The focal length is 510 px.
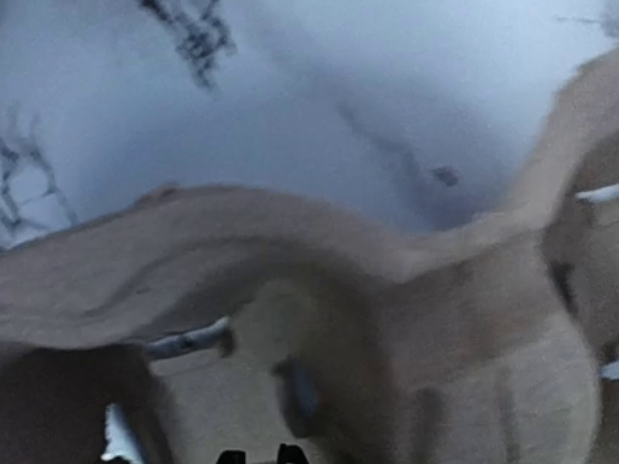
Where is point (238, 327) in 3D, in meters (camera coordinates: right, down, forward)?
(-0.015, 0.020, 0.105)

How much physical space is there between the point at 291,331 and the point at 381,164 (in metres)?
0.041

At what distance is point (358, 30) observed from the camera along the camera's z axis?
0.107m

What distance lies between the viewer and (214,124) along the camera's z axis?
108mm

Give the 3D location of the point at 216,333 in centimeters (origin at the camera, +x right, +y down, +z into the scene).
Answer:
(-2.0, 2.2, 10.6)

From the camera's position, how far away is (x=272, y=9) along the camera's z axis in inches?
4.14

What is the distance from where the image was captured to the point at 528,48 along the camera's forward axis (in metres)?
0.109

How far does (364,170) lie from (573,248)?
0.052 m

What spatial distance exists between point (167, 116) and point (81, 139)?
0.021 meters

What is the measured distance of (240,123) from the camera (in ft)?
0.354

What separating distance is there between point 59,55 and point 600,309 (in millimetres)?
142

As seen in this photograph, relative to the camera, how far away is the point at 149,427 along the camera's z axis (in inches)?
4.32

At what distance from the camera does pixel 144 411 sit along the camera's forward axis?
0.358 ft

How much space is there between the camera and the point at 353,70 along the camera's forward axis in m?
0.108
